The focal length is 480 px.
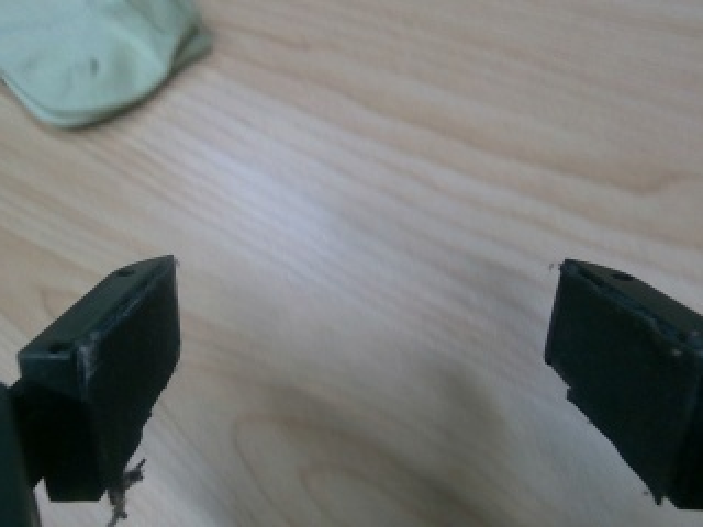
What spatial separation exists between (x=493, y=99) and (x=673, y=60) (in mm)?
65

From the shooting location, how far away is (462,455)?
0.12 metres

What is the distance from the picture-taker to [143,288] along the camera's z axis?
0.257ft

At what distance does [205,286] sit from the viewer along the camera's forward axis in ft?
0.46

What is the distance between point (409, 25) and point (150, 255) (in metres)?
0.13

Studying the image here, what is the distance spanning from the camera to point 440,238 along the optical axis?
14.6 cm

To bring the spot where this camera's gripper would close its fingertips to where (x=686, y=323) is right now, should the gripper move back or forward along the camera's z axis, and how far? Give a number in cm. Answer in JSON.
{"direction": "back", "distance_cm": 4.1}

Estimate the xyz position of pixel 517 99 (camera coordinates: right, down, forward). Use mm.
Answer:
(57, -57, 170)

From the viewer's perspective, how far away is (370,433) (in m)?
0.12

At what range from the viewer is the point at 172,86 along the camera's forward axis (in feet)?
0.59

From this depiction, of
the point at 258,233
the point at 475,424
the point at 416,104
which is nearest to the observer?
the point at 475,424

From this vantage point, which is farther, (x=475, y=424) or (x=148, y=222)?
(x=148, y=222)

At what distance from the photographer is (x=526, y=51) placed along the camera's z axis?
180 mm

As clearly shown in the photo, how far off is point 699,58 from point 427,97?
95 millimetres

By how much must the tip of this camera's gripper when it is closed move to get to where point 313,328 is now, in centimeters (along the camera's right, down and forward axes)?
(-1.1, 1.2, 2.1)

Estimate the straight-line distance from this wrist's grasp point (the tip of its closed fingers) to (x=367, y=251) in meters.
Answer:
0.03

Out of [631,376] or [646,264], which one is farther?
[646,264]

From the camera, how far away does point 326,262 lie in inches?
5.64

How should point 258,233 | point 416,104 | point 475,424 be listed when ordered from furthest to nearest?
1. point 416,104
2. point 258,233
3. point 475,424

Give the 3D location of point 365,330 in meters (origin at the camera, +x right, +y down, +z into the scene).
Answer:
(0.004, 0.019, 0.133)

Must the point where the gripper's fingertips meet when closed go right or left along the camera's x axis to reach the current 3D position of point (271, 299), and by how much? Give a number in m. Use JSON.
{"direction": "left", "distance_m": 0.024}

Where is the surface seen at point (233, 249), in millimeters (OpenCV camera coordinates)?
(-37, -4, 146)

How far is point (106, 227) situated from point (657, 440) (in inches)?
6.03

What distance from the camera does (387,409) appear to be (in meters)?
0.12

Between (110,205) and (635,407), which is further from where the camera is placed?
(110,205)

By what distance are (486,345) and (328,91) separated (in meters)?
0.11
